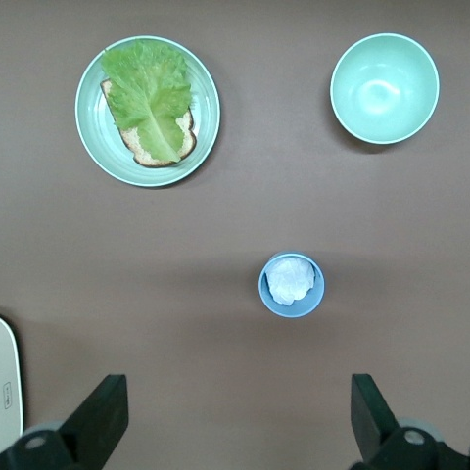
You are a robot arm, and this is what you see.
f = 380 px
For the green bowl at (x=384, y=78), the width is 5.3 inches.
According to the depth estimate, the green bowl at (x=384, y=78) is 20.0 inches from the camera.
